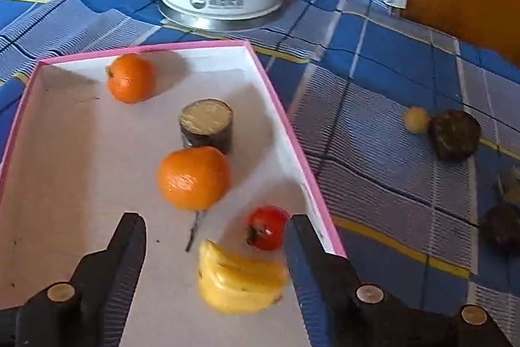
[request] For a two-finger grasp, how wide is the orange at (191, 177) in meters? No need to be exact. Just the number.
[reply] 0.04
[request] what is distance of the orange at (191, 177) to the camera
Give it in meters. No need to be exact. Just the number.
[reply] 0.20
